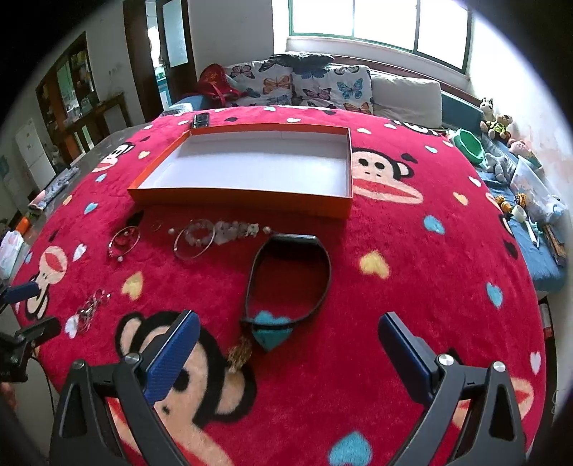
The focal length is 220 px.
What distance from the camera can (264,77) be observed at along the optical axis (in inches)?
51.39

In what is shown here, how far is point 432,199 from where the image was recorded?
0.821 ft

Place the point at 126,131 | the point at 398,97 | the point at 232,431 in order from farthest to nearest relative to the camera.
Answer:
the point at 398,97 > the point at 126,131 > the point at 232,431

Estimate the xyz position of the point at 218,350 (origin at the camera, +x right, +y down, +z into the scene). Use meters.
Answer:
(-0.051, 0.077, 0.147)

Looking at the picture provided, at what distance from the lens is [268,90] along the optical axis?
53.87 inches

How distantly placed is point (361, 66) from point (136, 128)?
154.1 centimetres

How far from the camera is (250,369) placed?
0.457 feet

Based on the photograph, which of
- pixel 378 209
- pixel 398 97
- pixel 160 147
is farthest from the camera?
pixel 398 97

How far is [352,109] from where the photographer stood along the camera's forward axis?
1.293 m

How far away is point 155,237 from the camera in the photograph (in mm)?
220

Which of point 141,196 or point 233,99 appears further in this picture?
point 233,99

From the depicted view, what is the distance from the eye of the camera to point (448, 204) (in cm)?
24.5

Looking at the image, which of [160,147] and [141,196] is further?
[160,147]

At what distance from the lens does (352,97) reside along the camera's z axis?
127.3 centimetres

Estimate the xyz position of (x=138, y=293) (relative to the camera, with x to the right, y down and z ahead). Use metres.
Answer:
(-0.145, 0.044, 0.176)

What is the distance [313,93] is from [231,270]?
1.634 meters

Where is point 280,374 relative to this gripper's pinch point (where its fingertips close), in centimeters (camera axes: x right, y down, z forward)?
(-0.6, 5.2, 0.8)

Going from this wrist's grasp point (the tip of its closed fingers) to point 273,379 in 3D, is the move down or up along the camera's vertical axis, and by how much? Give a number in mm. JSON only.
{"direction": "down", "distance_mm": 55}

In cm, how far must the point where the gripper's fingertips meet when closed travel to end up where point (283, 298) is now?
4.5

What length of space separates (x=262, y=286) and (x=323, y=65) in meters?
1.769

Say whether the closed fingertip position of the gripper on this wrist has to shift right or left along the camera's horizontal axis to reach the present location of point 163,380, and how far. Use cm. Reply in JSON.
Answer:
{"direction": "left", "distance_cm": 5.0}

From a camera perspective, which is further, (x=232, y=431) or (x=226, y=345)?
(x=226, y=345)

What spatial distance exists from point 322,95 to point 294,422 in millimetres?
1718

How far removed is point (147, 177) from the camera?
27.9cm

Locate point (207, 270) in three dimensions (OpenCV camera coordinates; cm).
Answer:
(-7.3, 2.1, 19.2)

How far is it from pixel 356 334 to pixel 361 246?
86 millimetres
